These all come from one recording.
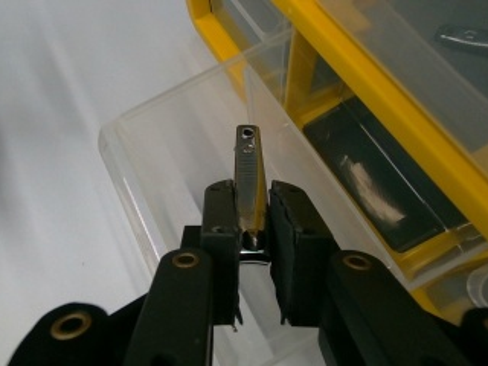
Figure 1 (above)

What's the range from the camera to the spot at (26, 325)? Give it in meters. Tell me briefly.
Close to 0.212 metres.

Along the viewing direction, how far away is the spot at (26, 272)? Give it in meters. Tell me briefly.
Close to 0.225 metres.

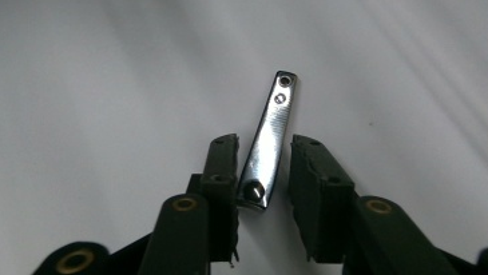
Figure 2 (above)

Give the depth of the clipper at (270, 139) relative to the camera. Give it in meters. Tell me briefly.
The depth is 0.111 metres.

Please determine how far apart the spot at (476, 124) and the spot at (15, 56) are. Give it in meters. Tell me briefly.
Approximately 0.209 metres.

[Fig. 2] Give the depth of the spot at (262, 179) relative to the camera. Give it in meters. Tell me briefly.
Maybe 0.101 metres.

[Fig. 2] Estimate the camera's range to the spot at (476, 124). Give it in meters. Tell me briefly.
It's roughly 0.112 metres from the lens.

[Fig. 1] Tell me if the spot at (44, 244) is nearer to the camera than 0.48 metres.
yes

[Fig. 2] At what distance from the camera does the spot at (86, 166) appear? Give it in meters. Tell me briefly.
0.124 metres, roughly.

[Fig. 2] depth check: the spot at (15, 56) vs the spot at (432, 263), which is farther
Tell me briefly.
Farther: the spot at (15, 56)

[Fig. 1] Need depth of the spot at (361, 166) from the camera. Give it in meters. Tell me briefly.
About 0.226 metres.

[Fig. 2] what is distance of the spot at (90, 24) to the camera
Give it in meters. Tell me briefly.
About 0.142 metres.

